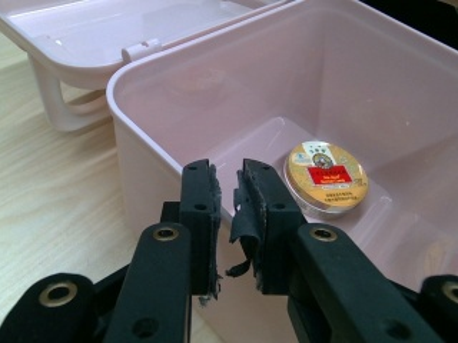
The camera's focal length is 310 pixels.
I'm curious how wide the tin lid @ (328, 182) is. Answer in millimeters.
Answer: 68
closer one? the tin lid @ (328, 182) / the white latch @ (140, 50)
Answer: white latch
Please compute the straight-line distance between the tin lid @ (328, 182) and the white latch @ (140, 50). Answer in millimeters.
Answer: 182
